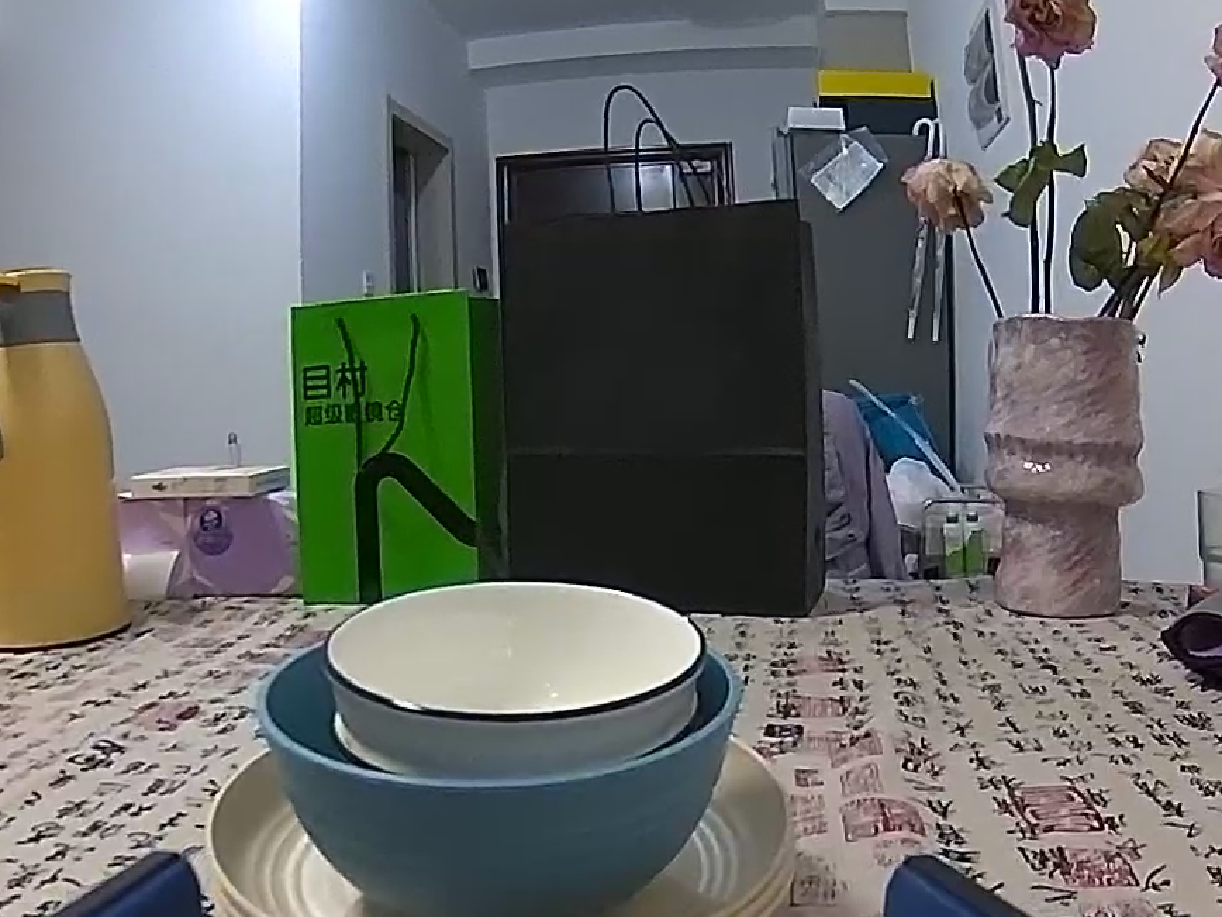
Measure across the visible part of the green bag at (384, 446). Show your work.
True span ~ 19.5 cm
Opposite edges: (295, 449), (500, 443)
Span in pixels = sqrt((500 - 295)**2 + (449 - 443)**2) = 205 px
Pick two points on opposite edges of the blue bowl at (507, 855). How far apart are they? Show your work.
True span ~ 12.4 cm
Opposite edges: (284, 787), (711, 795)
Span in pixels = sqrt((711 - 284)**2 + (795 - 787)**2) = 427 px
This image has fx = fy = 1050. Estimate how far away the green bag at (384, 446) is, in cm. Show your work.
Distance = focal length * true span / span in pixels = 1050 * 19.5 / 205 = 99.9 cm
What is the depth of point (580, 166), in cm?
478.6
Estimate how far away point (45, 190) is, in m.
3.13
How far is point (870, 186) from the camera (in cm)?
315.0
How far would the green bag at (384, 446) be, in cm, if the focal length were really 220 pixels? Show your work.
Distance = focal length * true span / span in pixels = 220 * 19.5 / 205 = 20.9 cm
